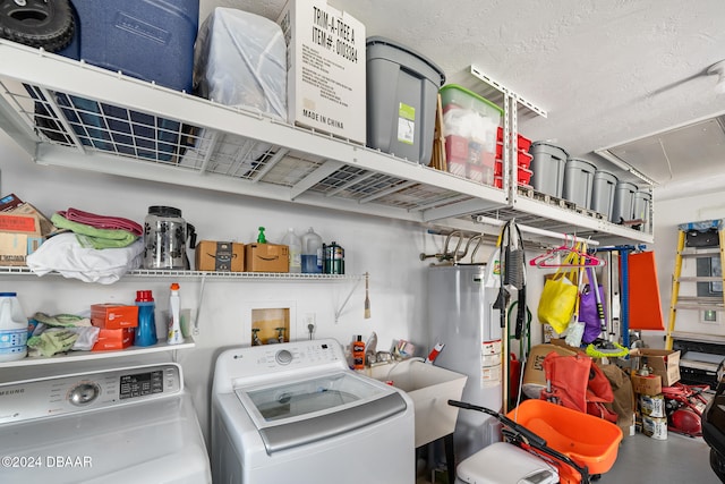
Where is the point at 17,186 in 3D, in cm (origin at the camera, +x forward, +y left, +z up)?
(129, 135, 22)

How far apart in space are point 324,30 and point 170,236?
101cm

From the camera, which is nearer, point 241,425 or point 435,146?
point 241,425

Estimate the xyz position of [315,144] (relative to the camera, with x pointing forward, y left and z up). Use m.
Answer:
(1.15, 0.17, 0.34)

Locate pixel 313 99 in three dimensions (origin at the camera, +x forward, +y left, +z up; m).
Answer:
(1.14, 0.17, 0.50)

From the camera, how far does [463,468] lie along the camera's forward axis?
5.22 feet

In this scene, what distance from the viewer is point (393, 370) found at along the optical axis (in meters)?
2.22

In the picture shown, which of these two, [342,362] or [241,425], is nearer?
[241,425]

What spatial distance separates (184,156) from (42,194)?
60 cm

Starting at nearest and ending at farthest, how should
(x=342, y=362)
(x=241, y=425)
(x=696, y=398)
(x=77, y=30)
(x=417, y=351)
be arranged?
(x=77, y=30) → (x=241, y=425) → (x=342, y=362) → (x=417, y=351) → (x=696, y=398)

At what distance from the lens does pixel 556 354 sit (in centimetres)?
249

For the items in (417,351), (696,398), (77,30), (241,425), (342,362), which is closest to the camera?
(77,30)

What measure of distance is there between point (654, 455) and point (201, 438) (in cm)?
328

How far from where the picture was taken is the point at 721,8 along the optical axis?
134cm

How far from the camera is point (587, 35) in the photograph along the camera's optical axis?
1.50 m

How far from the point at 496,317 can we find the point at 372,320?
862 millimetres

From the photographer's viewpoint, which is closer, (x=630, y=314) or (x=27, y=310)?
(x=27, y=310)

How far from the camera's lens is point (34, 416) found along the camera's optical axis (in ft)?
3.57

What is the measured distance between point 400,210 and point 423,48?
929mm

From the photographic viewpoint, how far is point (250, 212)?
5.95 feet

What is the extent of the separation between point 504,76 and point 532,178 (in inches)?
29.7

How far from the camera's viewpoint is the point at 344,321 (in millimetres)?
2143

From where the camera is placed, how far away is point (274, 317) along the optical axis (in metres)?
1.87
